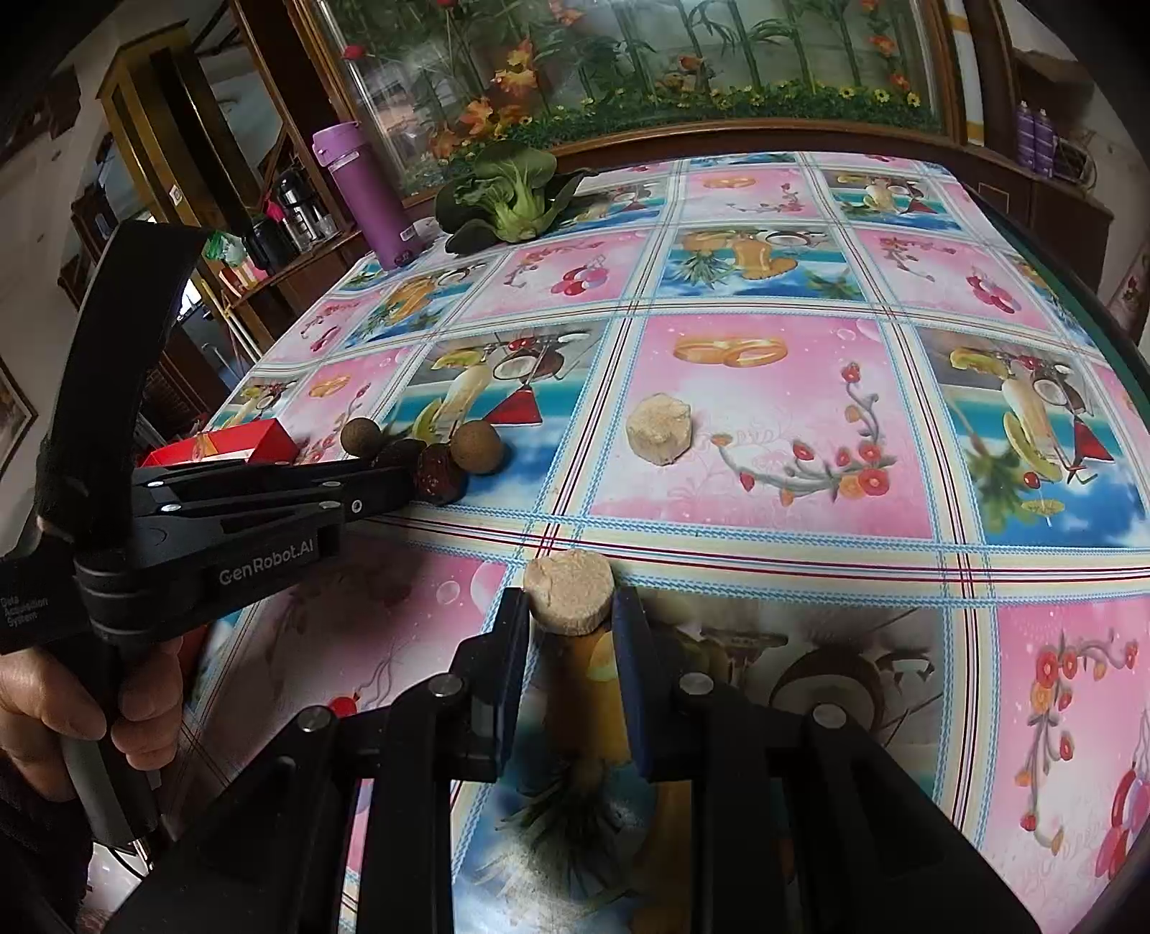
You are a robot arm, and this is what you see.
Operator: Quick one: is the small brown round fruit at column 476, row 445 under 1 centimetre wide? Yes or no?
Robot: No
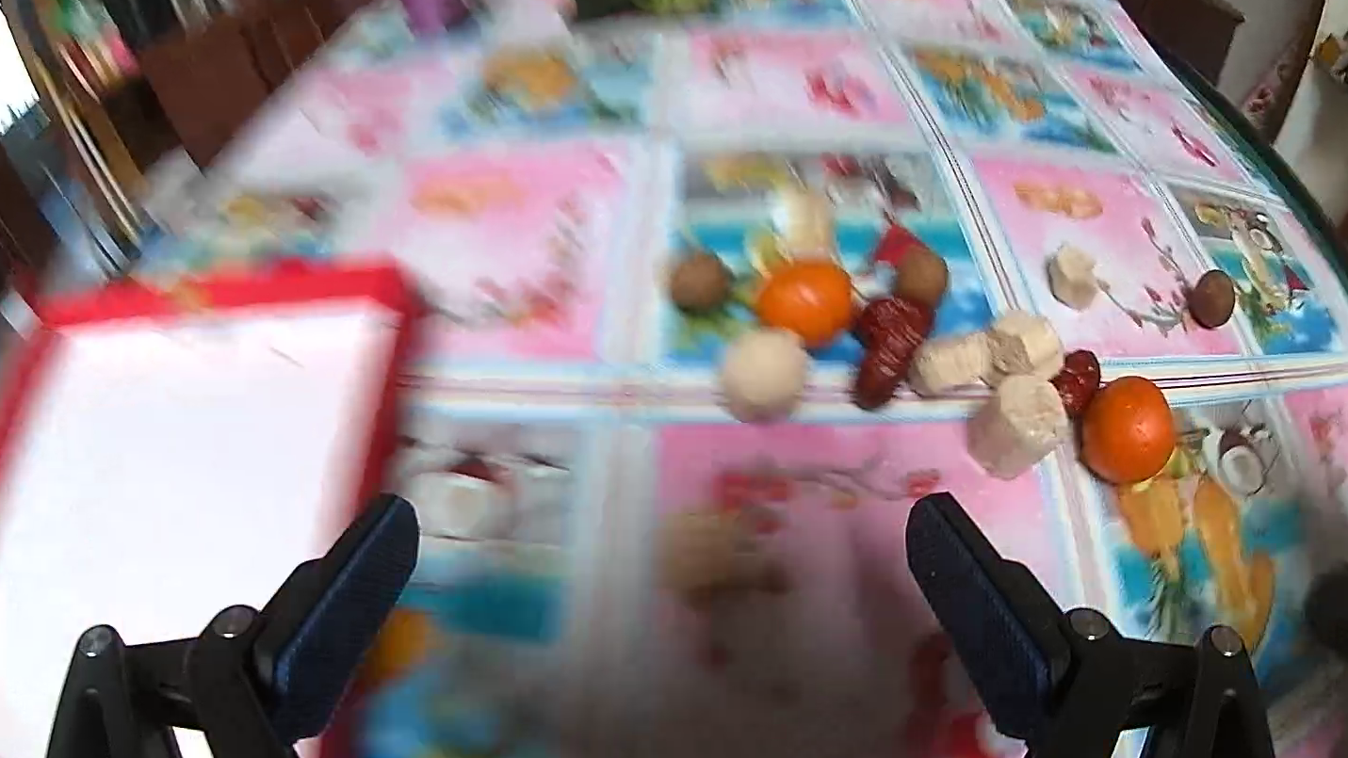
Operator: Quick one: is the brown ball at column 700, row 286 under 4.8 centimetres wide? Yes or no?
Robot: Yes
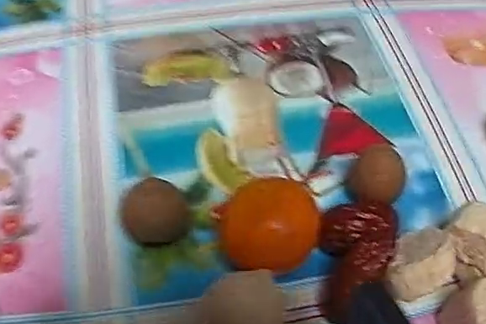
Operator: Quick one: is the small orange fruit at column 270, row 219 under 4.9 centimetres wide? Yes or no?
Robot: Yes
